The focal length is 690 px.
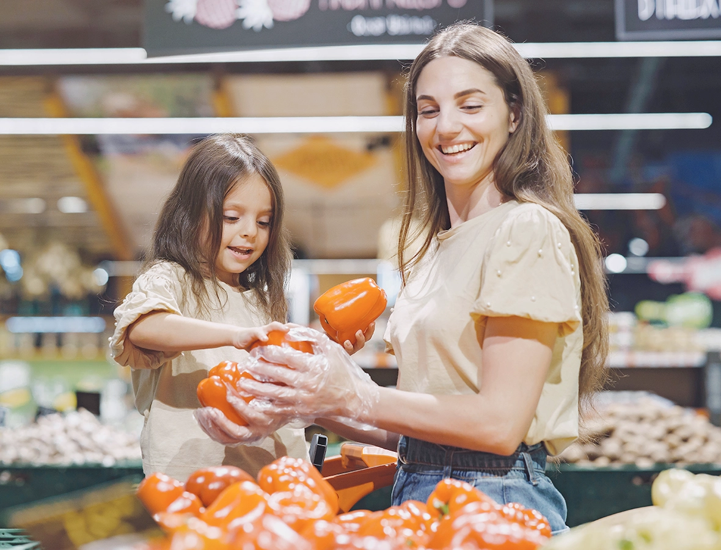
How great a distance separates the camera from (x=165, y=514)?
1138 mm

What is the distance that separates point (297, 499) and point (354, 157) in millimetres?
6685

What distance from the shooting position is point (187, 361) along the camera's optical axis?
72.8 inches

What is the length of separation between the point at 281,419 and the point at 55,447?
114 inches

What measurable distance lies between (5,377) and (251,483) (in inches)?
235

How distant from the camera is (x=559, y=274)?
1.34 m

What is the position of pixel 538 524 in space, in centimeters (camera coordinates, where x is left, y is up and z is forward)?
(-30, -42, 116)

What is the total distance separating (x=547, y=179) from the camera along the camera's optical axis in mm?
1558

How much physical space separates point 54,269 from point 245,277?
7.03 meters

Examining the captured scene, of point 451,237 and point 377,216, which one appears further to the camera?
point 377,216

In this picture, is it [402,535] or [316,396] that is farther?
[316,396]

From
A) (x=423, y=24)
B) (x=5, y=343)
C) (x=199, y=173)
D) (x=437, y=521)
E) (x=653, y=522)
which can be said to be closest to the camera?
(x=653, y=522)

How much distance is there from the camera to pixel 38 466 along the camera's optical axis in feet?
10.8

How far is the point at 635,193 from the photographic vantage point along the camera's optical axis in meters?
9.22

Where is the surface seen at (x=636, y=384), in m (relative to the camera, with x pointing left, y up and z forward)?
(-2.38, -0.95, 5.97)

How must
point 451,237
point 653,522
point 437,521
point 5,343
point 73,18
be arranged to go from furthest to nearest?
point 5,343
point 73,18
point 451,237
point 437,521
point 653,522

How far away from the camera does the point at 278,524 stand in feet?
3.03

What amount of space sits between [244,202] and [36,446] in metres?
2.66

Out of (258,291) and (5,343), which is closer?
(258,291)

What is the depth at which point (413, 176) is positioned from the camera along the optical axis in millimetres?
1858

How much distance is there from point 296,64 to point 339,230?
315cm

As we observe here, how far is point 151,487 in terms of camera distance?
118 cm

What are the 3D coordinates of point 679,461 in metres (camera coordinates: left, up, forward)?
(-1.73, -1.01, 3.74)
